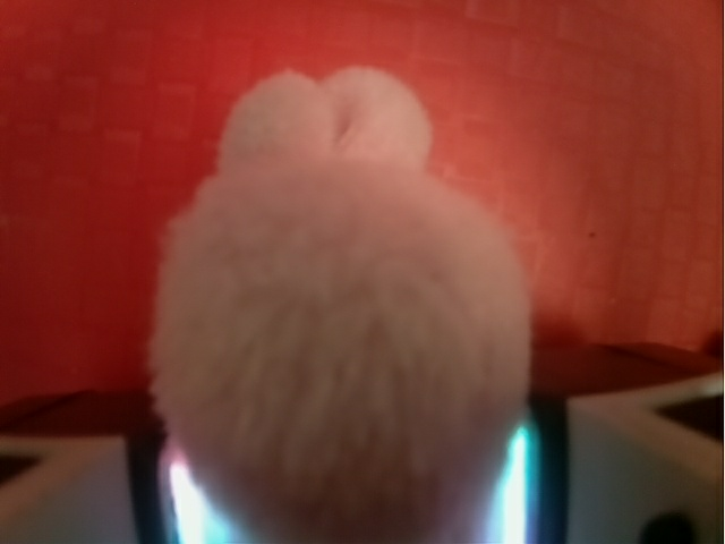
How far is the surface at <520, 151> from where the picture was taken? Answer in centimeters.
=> 6.2
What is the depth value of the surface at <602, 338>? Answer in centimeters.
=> 6.5
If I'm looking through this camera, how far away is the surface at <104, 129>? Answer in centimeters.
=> 5.8
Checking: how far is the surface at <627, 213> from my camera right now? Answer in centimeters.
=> 6.4
